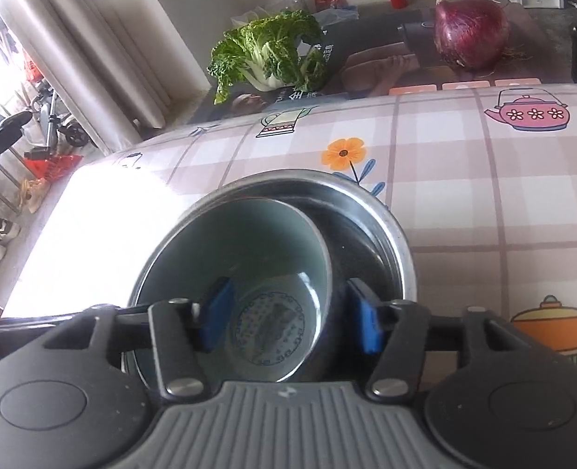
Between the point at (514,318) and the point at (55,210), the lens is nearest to the point at (514,318).
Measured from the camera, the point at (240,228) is 18.1 cm away.
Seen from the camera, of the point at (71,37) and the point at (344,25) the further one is the point at (71,37).
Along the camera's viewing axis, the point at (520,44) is 32.3 cm out.
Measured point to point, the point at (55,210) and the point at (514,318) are 54.6 cm apart.
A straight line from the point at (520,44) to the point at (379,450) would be 48.4 cm long.
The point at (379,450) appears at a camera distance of 4.2 cm.
